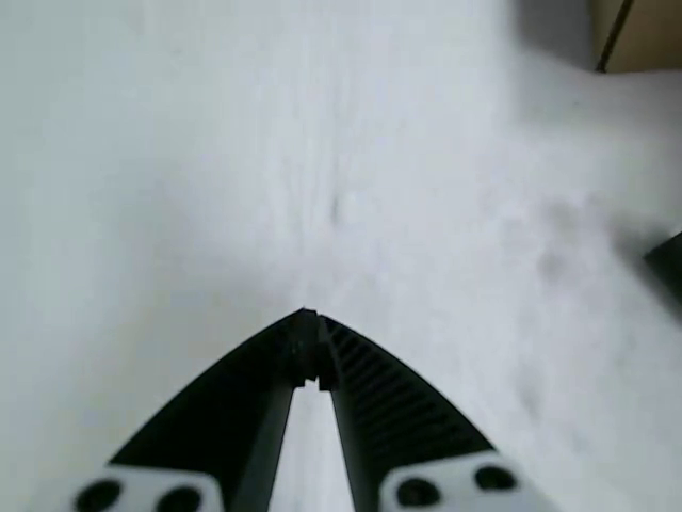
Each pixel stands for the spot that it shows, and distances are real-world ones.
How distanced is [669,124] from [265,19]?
0.630 ft

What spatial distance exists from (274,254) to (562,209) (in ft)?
0.40

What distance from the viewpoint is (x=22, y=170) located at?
0.27 metres

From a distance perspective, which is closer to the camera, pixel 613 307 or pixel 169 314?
pixel 613 307

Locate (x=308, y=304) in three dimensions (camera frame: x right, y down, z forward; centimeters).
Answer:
(-1.4, 2.1, 20.5)

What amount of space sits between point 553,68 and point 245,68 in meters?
0.15

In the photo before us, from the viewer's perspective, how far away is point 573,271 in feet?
0.59

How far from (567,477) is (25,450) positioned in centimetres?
23.3

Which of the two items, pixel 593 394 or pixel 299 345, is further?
pixel 593 394

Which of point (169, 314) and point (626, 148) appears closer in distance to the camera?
point (626, 148)

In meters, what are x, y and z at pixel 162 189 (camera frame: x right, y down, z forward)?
(-0.089, -0.033, 0.241)

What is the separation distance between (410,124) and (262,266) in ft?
0.30

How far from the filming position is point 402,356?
19.0 cm

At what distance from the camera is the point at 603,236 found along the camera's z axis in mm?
181

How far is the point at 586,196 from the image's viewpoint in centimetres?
18.7

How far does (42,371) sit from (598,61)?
28.3 centimetres

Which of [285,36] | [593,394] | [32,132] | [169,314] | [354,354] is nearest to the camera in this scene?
[354,354]

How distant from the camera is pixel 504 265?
18.8cm

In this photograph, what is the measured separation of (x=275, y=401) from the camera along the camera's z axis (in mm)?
102

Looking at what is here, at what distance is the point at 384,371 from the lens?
11.0 centimetres

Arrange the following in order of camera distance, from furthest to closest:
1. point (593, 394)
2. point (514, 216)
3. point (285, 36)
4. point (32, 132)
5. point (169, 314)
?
point (32, 132) → point (285, 36) → point (169, 314) → point (514, 216) → point (593, 394)

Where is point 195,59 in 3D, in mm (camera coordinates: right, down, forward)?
(-77, -104, 257)

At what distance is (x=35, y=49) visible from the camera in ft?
0.96
